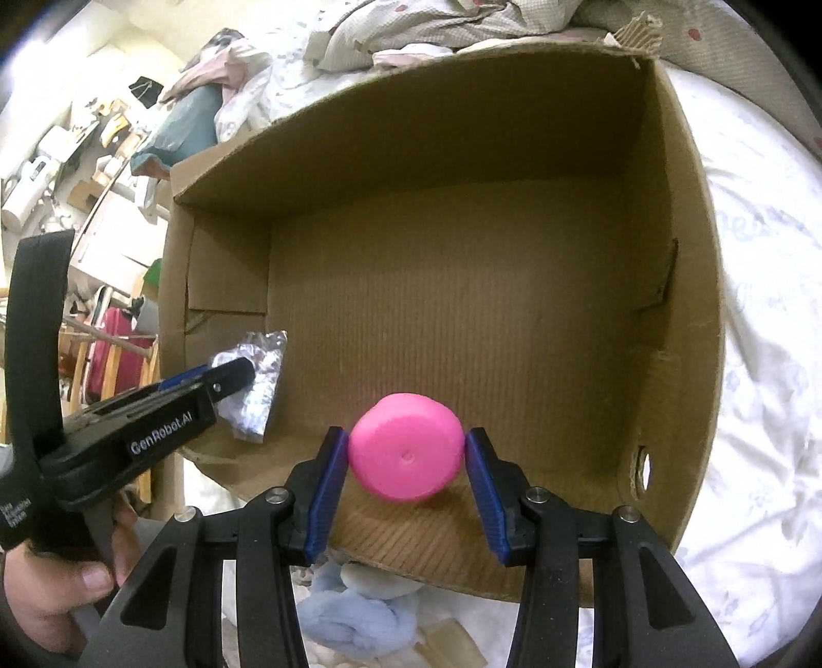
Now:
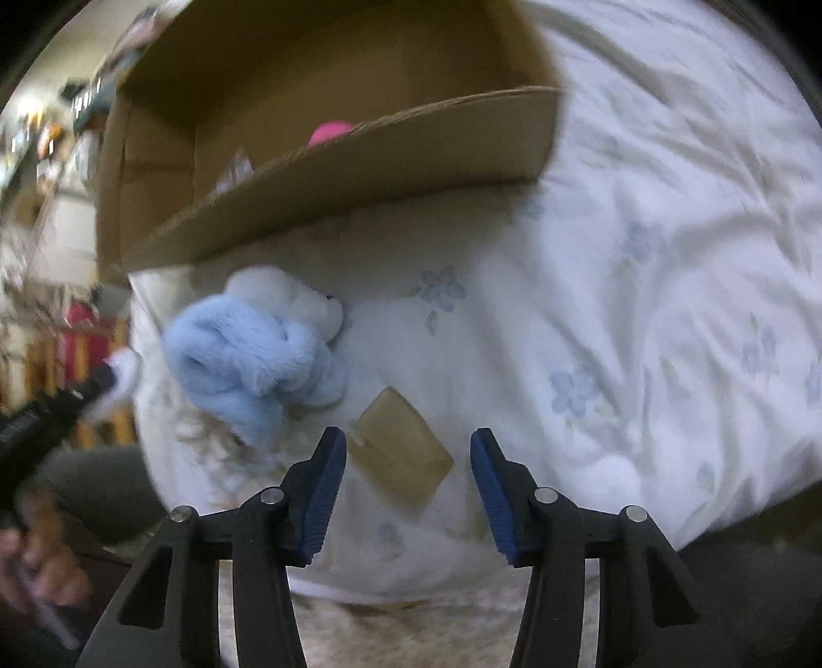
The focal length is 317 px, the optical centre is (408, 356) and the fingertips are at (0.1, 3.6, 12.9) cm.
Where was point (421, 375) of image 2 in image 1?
[478, 614]
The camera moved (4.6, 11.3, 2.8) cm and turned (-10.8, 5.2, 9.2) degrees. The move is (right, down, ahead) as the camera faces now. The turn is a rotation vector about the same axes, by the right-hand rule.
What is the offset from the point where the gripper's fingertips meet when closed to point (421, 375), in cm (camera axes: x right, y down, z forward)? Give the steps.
In image 1: (478, 614)
Lens distortion: too large to triangulate
Depth by eye ~ 14.4 cm
Right of the camera = (x - centre x) * depth / focal length = (421 - 408) * 14.4 / 317 = 0.6 cm
Down from the camera = (y - centre y) * depth / focal length = (375 - 356) * 14.4 / 317 = 0.9 cm
From the fingertips = (right, down, depth) - fingertips = (0.6, 0.9, 14.4) - (0.1, 3.6, 12.9) = (0.5, -2.7, 1.5) cm
Would closing now pinch that exact spot? no
